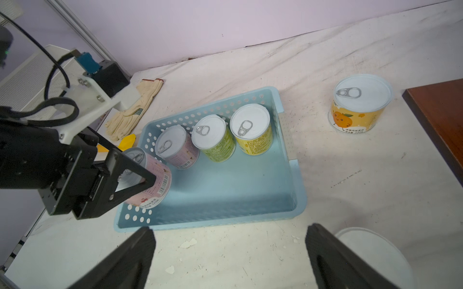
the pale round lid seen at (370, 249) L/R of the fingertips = right
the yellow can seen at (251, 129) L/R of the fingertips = right
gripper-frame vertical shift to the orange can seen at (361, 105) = up: 2.2 cm
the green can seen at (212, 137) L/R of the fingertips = left
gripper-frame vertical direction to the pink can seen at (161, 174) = down
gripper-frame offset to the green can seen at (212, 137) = left: 3.3 cm; down: 4.6 cm; forward: 21.8 cm
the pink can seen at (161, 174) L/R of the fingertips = left
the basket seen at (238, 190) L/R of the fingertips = right
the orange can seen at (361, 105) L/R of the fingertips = right
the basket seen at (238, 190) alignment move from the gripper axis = right: 1.6 cm; down: 12.8 cm
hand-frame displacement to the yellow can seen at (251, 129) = right: 3.8 cm; down: 2.5 cm; forward: 20.7 cm
